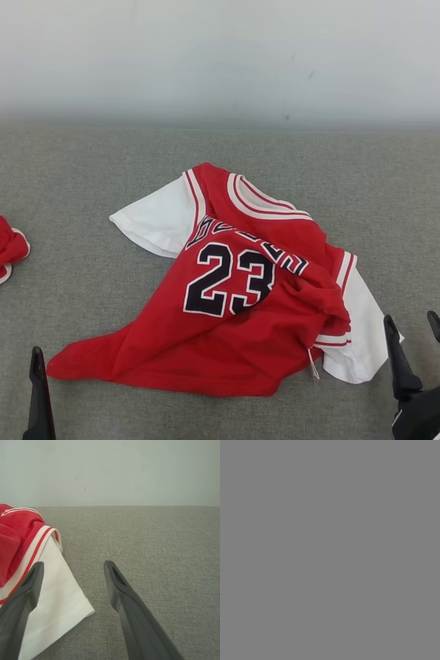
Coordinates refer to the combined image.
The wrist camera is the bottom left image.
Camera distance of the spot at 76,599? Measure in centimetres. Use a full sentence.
Along the camera's viewing axis, the spot at 76,599 is 15.1 cm out.

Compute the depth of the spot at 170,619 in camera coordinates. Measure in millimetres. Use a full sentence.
In camera coordinates, the spot at 170,619 has a depth of 151 mm.

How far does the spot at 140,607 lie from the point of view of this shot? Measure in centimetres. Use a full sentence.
From the viewpoint of this photo, the spot at 140,607 is 7.4 cm away.

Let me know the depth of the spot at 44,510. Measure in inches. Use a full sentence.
The camera sees the spot at 44,510 at a depth of 13.6 in.

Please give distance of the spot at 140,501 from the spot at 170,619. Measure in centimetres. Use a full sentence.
In the real scene, the spot at 140,501 and the spot at 170,619 are separated by 44.3 cm, point to point.

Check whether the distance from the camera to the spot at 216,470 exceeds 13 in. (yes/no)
yes

